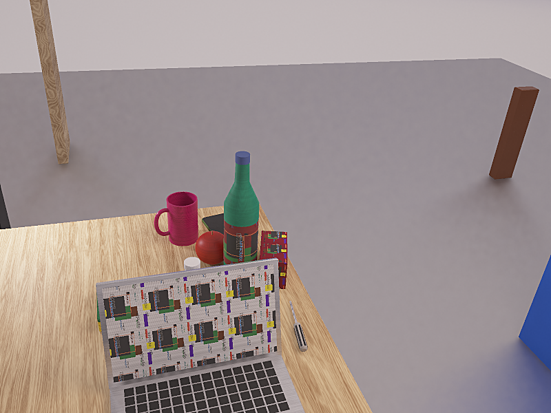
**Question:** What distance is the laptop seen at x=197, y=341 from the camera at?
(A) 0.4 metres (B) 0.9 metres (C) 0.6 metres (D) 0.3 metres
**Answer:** B

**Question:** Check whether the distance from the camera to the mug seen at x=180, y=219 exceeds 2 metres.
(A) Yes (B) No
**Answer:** B

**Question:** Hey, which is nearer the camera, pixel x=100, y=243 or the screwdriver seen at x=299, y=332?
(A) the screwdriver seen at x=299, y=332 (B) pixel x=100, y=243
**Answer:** A

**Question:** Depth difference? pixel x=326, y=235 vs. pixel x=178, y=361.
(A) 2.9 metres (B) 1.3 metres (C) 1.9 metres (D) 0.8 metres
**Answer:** C

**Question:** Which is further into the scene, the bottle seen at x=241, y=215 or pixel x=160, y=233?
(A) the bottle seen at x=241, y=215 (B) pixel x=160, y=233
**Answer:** B

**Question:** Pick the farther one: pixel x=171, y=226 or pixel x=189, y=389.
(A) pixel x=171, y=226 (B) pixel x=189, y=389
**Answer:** A

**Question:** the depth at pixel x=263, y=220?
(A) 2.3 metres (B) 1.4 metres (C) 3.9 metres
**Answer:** B

